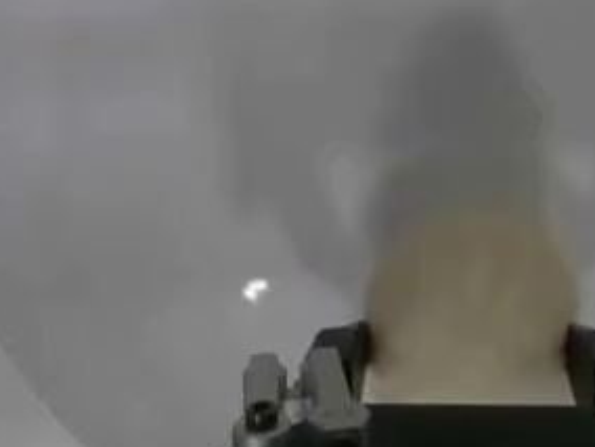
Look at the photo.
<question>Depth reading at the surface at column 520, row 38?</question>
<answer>23.1 centimetres</answer>
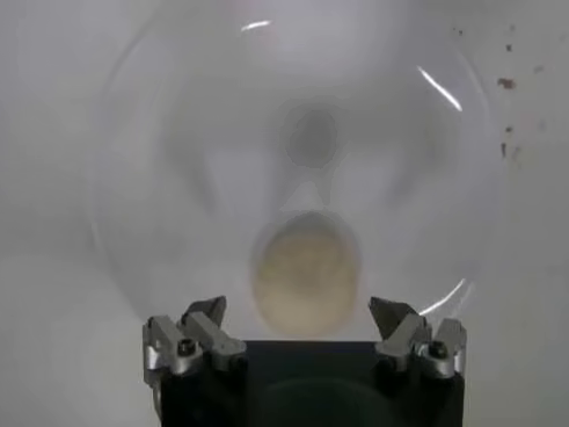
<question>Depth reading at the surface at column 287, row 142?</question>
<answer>30.4 centimetres</answer>
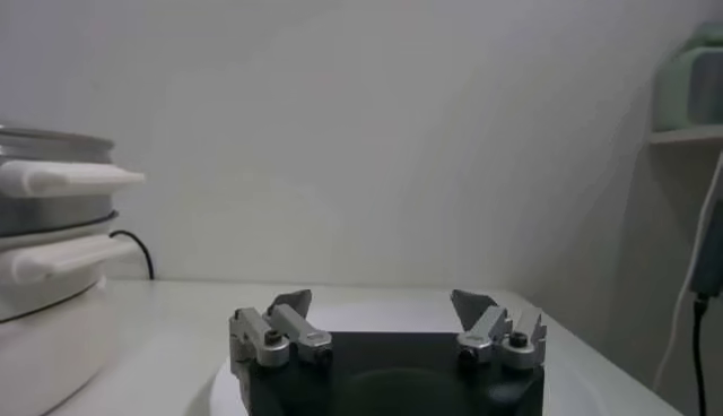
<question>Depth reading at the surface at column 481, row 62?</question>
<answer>62.3 centimetres</answer>
